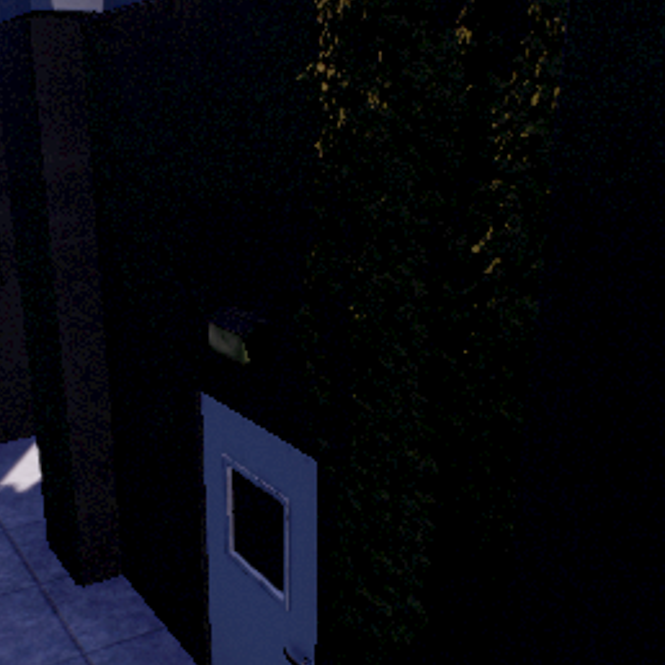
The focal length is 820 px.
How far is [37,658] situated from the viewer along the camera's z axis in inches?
251

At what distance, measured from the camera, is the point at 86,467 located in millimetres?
7205

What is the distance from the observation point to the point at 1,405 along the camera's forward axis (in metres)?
10.6

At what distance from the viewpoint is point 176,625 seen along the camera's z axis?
6685mm
